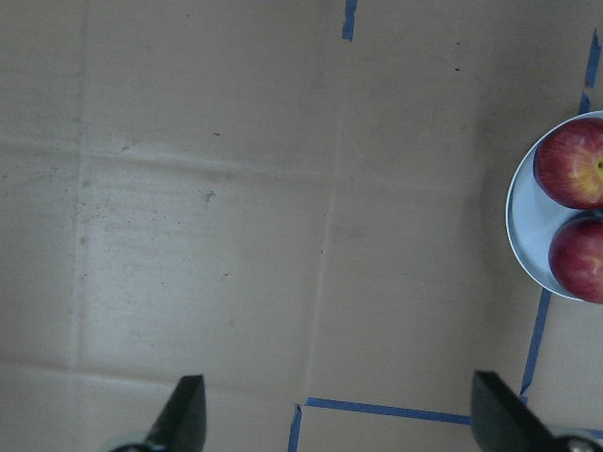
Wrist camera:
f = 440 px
The up/down offset of the paler apple seen at (568, 159) from the tool axis, in the end effector's frame, is 9.0 centimetres up.
The axial distance from the jaws to the paler apple seen at (568, 159) is 21.0 centimetres.
In this image, the paler apple seen at (568, 159) sits on the gripper's right.
